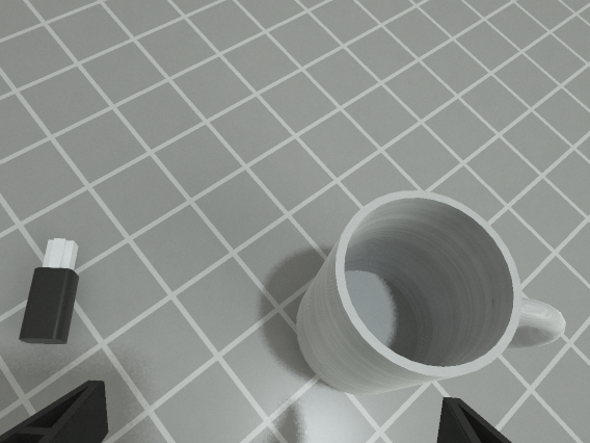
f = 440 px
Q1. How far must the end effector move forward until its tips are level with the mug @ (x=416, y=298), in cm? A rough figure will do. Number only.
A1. 11

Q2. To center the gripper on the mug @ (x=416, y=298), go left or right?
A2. right

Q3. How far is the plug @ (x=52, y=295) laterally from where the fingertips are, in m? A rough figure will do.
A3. 0.10 to the left

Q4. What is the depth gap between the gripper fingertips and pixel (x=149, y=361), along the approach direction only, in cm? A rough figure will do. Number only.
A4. 9

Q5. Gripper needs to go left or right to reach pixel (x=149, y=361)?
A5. left

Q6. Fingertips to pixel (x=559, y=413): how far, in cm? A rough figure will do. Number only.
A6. 19

